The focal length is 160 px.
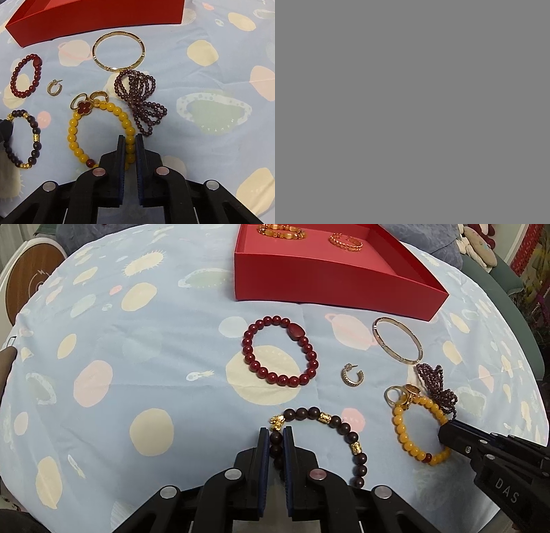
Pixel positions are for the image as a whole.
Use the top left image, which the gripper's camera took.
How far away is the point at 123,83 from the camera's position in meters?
0.15

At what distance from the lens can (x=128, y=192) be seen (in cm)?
11.5

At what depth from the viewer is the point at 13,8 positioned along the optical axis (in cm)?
27.4

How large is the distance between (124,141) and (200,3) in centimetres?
21.1

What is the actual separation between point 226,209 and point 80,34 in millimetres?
223

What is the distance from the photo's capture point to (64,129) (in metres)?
0.14

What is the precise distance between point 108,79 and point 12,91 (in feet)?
0.44

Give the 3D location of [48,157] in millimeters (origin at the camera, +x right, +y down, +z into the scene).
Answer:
(-83, 44, 130)

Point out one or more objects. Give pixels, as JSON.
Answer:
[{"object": "gold bangle", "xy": [119, 52]}, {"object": "yellow bead bracelet", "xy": [99, 134]}, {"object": "bunched purple bead strand", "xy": [141, 101]}]

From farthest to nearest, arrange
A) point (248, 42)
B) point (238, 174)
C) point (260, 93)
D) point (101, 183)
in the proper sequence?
point (248, 42)
point (260, 93)
point (238, 174)
point (101, 183)

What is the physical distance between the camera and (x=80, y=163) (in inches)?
4.98

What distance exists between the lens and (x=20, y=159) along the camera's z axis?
13.1cm

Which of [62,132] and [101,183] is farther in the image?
[62,132]

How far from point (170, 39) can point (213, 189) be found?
15.3cm

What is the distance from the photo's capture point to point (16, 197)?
0.12 metres

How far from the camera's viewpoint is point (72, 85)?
0.15 m

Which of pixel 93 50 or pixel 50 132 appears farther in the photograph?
pixel 93 50

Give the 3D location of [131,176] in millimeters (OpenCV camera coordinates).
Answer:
(-4, 50, 120)
